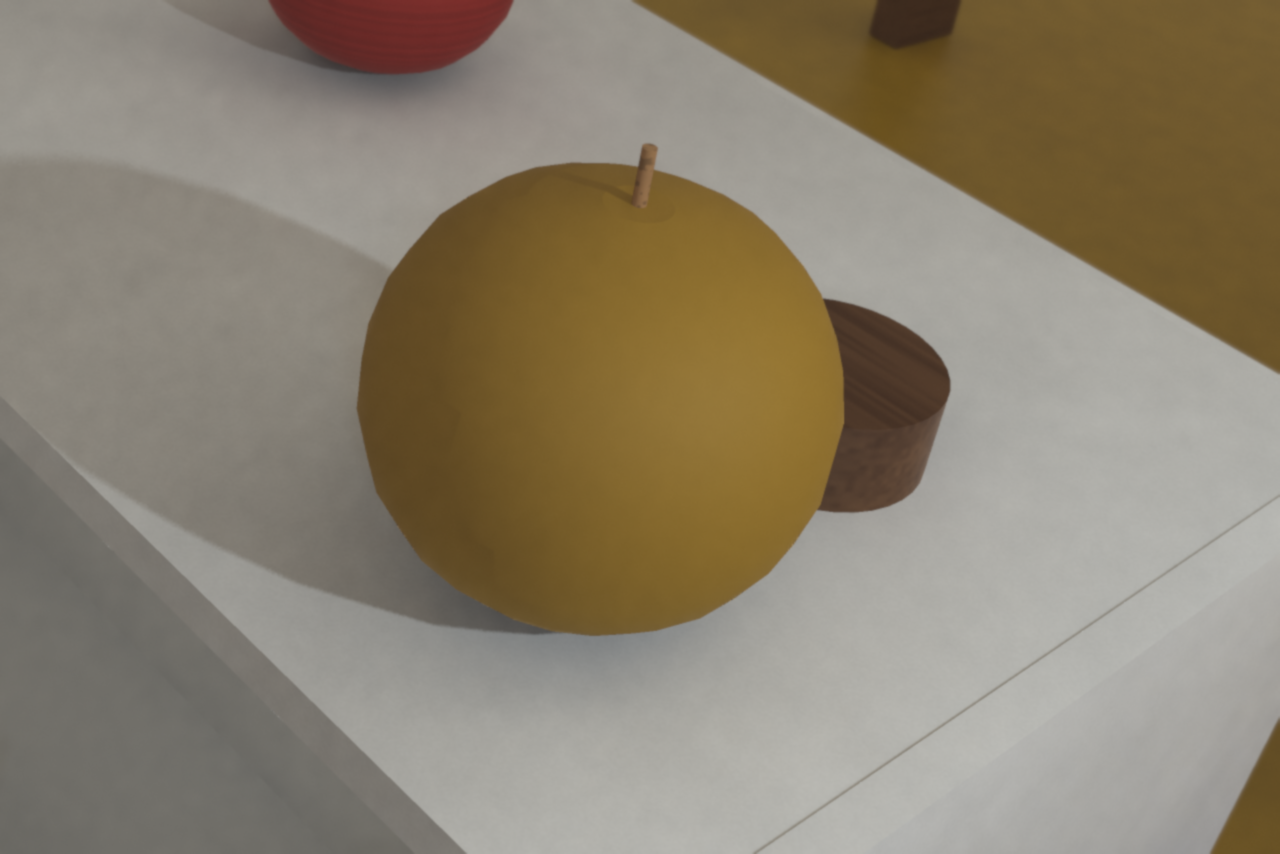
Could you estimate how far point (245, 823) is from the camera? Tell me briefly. Around 483 millimeters.
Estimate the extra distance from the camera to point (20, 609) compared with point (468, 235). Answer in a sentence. I'd say 236 millimeters.
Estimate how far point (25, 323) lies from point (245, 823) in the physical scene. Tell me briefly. 166 millimeters or so.
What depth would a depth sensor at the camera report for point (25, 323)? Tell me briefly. 374 millimeters, roughly.
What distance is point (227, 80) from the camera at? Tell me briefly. 472 millimeters or so.
